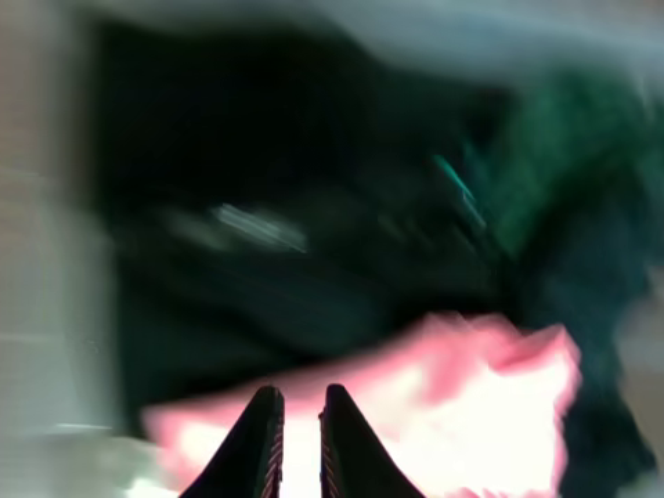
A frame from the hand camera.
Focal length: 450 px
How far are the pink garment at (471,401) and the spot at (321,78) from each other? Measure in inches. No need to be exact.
approximately 9 inches
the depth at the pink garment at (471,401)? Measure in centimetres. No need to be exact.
approximately 30 centimetres
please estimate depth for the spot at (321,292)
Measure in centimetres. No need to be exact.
approximately 29 centimetres
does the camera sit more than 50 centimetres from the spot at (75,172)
no
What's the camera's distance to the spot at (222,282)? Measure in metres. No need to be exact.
approximately 0.27 metres
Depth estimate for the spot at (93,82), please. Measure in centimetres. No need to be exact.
approximately 26 centimetres
